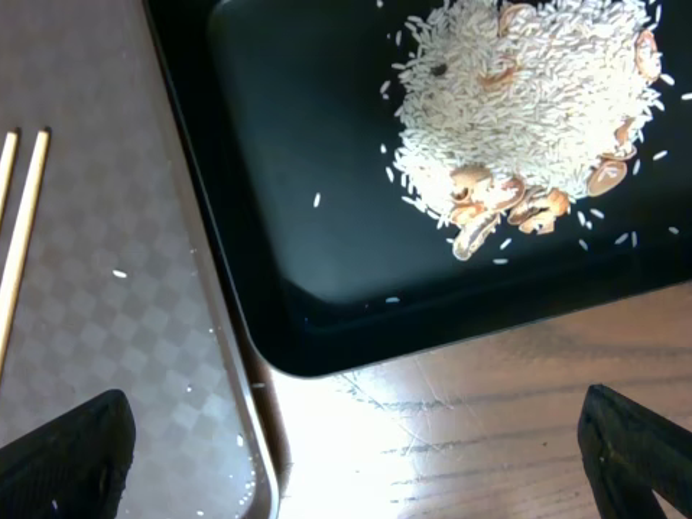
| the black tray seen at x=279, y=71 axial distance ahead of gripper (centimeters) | 17 |
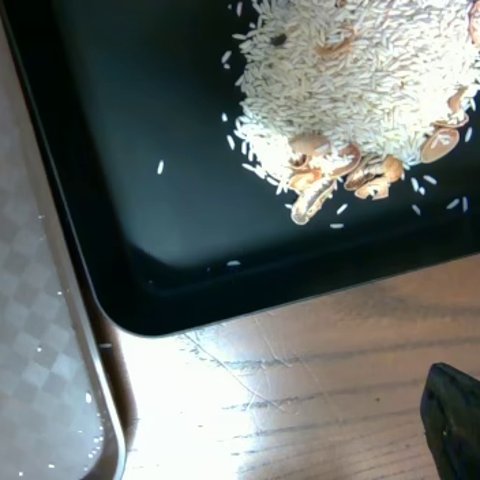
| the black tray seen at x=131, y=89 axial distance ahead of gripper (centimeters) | 16 |
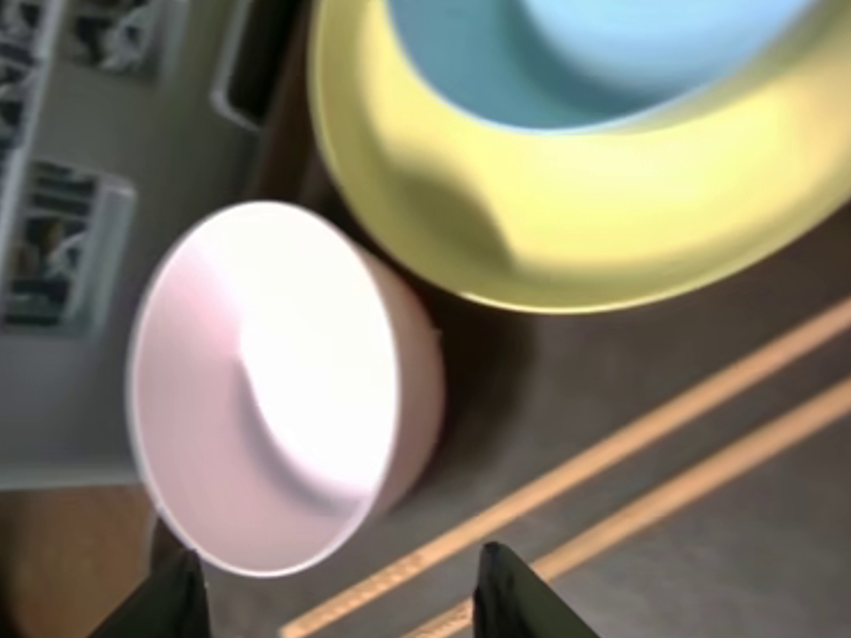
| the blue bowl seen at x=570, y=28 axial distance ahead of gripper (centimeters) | 17 |
